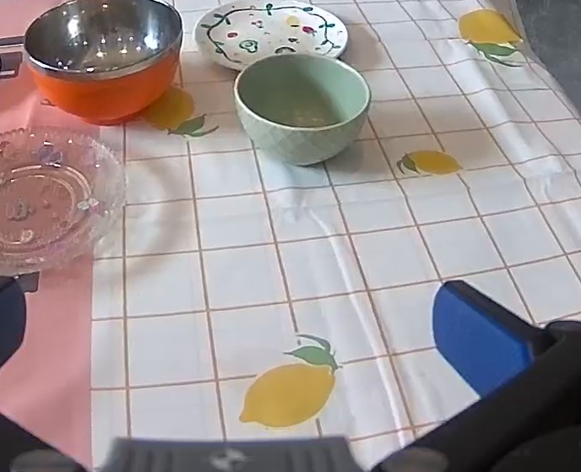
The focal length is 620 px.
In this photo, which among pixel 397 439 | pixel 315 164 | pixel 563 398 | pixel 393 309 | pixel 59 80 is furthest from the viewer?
pixel 315 164

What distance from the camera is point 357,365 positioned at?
0.348 meters

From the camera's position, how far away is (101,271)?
0.380 metres

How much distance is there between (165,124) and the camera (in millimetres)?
482

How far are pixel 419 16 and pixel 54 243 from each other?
43.7cm

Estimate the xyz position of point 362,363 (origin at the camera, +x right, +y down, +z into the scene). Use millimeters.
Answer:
(40, 71, 348)

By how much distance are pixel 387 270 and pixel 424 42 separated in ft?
0.957

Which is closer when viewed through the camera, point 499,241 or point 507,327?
point 507,327

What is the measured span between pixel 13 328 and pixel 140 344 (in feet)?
0.768

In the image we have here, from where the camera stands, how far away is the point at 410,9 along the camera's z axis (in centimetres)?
63.1

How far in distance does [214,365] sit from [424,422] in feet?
0.385

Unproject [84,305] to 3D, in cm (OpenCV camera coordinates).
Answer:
(-12.1, 4.3, 36.3)

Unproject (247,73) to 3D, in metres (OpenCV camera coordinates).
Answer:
(-0.031, -0.117, 0.448)

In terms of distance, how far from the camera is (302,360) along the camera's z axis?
0.348m

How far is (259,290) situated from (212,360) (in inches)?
2.24

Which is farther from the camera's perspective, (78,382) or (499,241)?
(499,241)

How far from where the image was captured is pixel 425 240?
16.31 inches

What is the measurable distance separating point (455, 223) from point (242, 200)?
14.6 centimetres

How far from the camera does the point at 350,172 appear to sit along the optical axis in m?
0.455

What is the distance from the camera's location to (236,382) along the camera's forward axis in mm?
336

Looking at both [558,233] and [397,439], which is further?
[558,233]

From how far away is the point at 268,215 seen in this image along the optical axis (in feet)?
1.383

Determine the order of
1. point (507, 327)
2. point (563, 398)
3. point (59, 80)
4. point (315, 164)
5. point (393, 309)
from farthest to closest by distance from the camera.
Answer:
1. point (315, 164)
2. point (59, 80)
3. point (393, 309)
4. point (507, 327)
5. point (563, 398)
